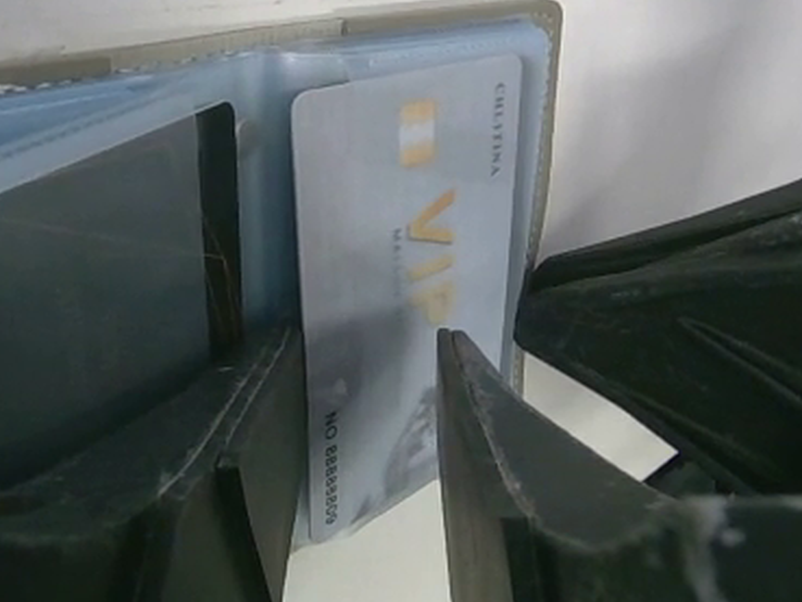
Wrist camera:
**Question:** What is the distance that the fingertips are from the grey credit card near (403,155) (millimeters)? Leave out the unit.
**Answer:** 32

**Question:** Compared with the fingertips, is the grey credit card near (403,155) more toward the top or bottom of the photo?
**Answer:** top

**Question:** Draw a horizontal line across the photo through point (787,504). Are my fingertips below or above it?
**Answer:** above

